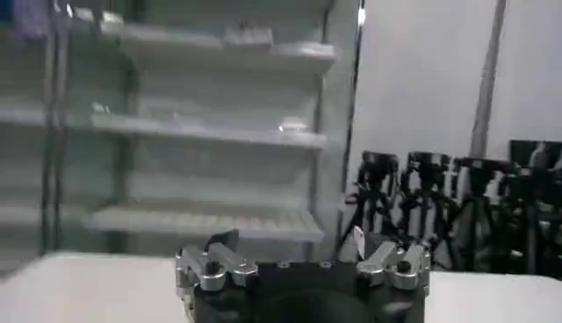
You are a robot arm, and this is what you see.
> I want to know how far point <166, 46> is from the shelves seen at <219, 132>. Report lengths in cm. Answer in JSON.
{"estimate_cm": 42.6}
